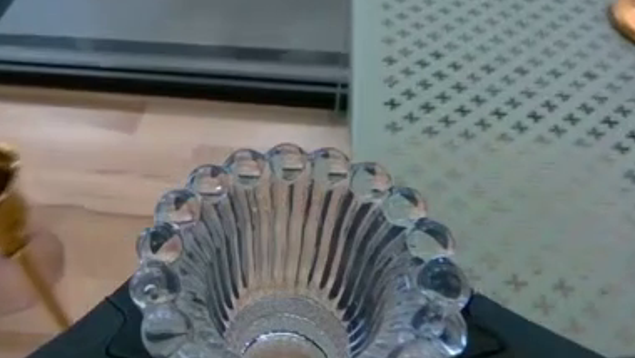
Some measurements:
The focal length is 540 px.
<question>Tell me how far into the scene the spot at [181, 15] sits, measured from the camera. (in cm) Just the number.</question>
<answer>197.8</answer>
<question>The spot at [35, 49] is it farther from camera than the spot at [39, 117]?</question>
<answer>yes</answer>
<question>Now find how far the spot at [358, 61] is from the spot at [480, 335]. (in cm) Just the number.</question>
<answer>22.4</answer>
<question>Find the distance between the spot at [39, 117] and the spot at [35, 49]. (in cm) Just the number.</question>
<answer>160.0</answer>
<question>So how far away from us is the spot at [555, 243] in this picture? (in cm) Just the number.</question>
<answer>22.1</answer>
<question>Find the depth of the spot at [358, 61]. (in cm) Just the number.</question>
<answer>28.0</answer>
